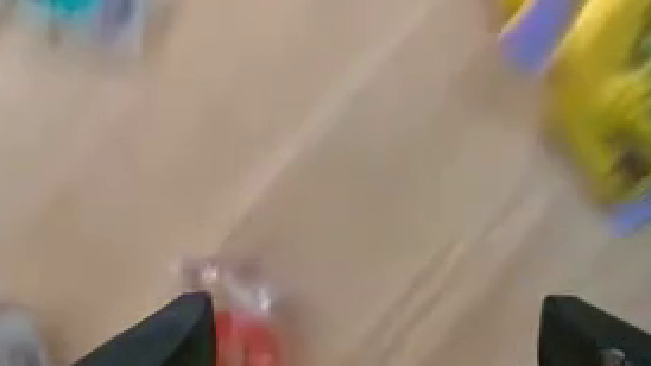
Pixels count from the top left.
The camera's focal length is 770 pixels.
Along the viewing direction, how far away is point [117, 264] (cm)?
It's about 20.6 cm away.
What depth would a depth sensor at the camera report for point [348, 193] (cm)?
Its depth is about 20.6 cm.
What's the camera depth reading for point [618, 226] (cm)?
20.2 cm, roughly.
